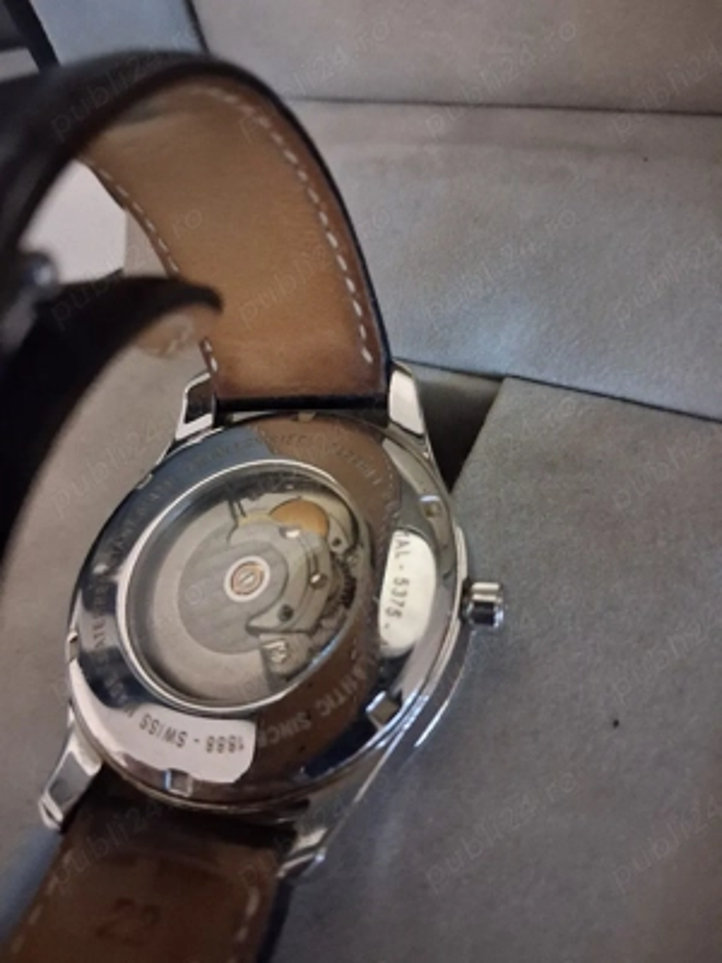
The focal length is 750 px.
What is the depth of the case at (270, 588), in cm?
7.9
